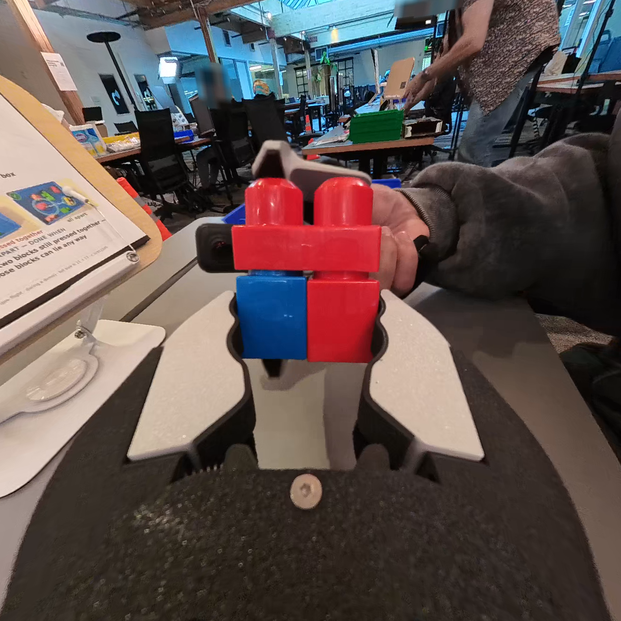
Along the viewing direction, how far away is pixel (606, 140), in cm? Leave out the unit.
26

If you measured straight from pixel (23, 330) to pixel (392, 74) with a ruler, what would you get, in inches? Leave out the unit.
109

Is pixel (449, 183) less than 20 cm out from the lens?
no

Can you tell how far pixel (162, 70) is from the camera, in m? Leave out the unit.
3.21

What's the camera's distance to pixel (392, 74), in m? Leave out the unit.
2.06

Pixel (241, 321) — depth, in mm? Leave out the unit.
117

